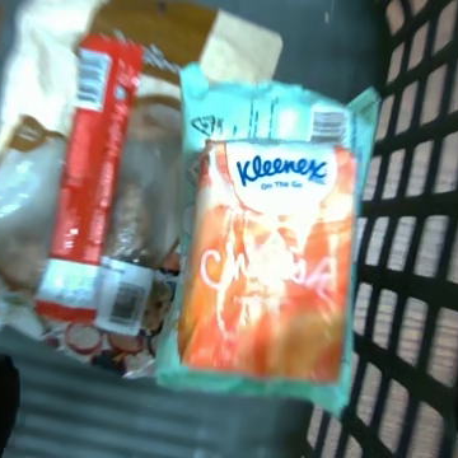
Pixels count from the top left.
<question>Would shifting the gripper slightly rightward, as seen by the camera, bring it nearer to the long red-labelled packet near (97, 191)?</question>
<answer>no</answer>
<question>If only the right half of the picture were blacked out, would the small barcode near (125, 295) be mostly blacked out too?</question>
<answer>no</answer>
